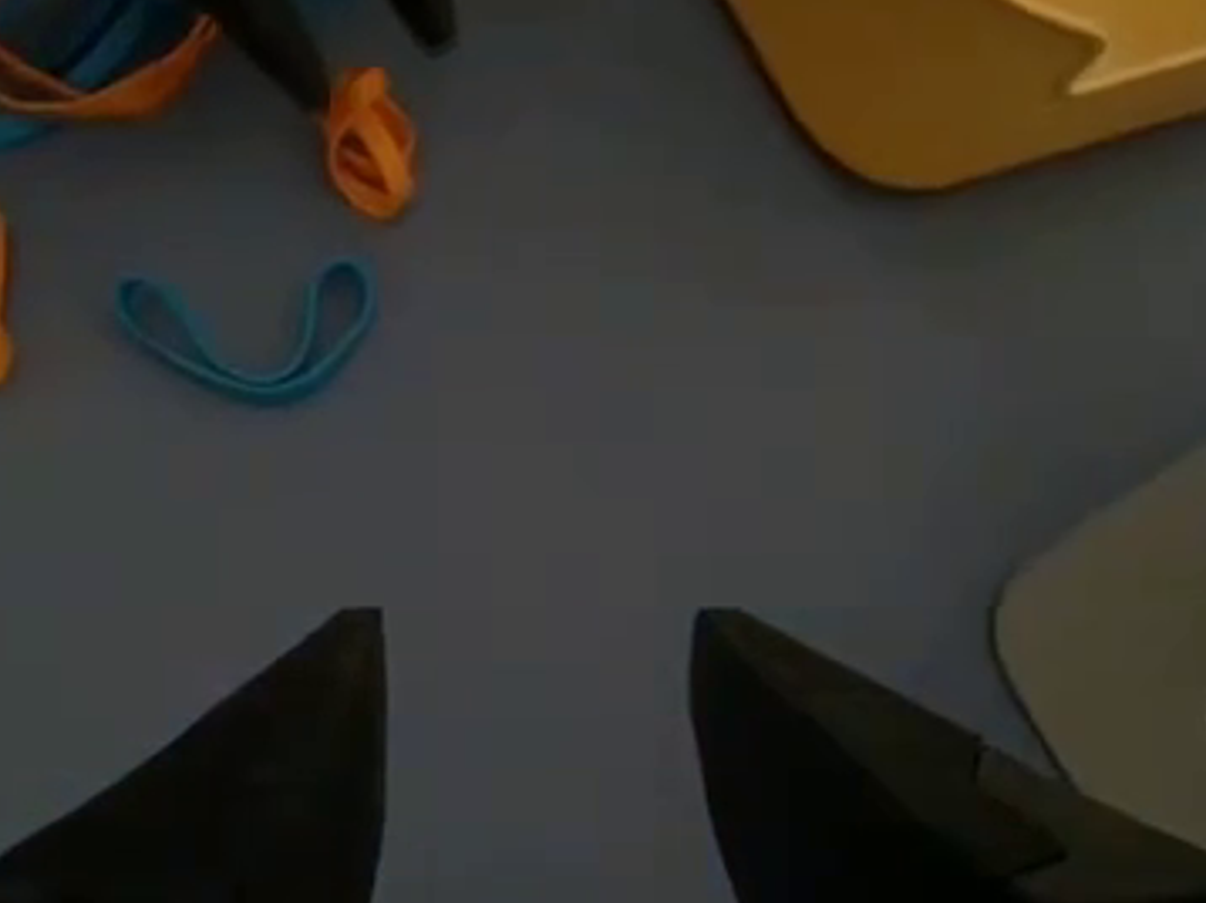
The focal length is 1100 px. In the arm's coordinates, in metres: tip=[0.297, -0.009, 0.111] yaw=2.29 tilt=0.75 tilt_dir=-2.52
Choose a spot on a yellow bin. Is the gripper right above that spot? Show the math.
Yellow bin: at (1002, 5)
Going straight down, the gripper lands at: (444, 782)
Gap right in the picture ≈ 0.107 m
Gap up in the picture ≈ 0.146 m
Picture right, in the arm's axes = (cos(yaw), sin(yaw)) = (cos(2.29), sin(2.29)) = (-0.659, 0.752)
Picture up, in the arm's axes = (-sin(yaw), cos(yaw)) = (-0.752, -0.659)
Move = gap right · picture right + gap up · picture up = 0.107 · (-0.659, 0.752) + 0.146 · (-0.752, -0.659) = (-0.180, -0.016) m
Goal = tip + move = (0.297, -0.009) + (-0.180, -0.016) = (0.117, -0.025) m
Length of the move = √((-0.180)² + (-0.016)²) = 0.181 m
Lined up (within 0.02 m)? 0.181 ≥ 0.02, so no
